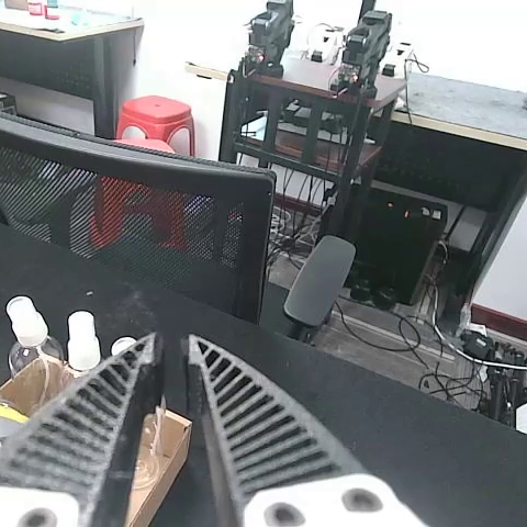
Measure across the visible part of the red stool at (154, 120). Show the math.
Real span ≈ 28.2 cm
Edge pixels: (122, 113), (194, 130)
Apparent span = sqrt((194 - 122)^2 + (130 - 113)^2) = 74 px
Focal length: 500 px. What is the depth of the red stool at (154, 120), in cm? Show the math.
Depth = focal length * real span / apparent span = 500 * 28.2 / 74 = 190.5 cm
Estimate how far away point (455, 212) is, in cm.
152.3
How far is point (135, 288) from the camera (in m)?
0.576
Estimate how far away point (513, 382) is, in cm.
115.1
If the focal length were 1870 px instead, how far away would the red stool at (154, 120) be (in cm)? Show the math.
Depth = focal length * real span / apparent span = 1870 * 28.2 / 74 = 712.6 cm
